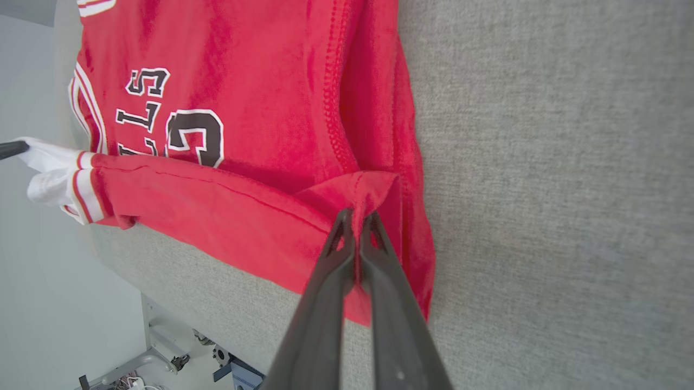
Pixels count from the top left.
**Which one is more distant from the lens: point (272, 219) or point (421, 206)?**
point (272, 219)

**what depth is point (484, 78) at**
11.0 cm

**Which of these two is further from the camera: point (442, 107), point (137, 167)?**
point (137, 167)

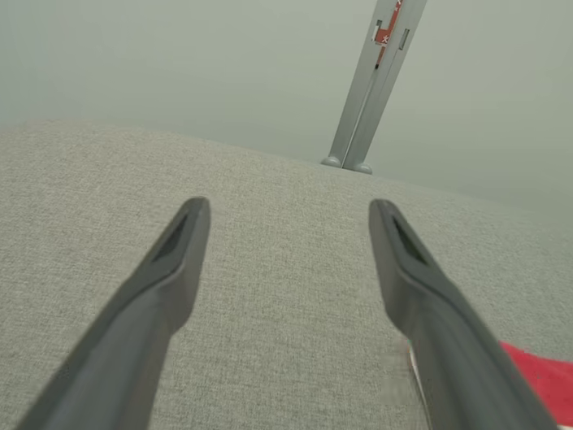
**Which one is more distant from the lens: point (12, 396) or point (292, 95)?**
point (292, 95)

**what depth is point (557, 60) at**
67.9 cm

**Which of these two is further from the camera: point (105, 199), point (107, 88)?**
point (107, 88)

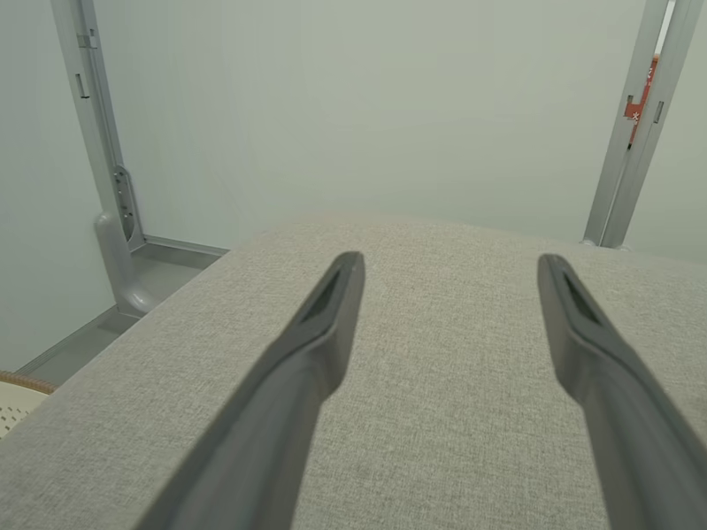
**Which one is more distant from the lens: point (607, 122) or point (157, 452)?**
point (607, 122)

**what depth is point (168, 195) at**
104.0 cm

**Which of these two is further from the camera: point (693, 86), point (624, 357)?**
point (693, 86)

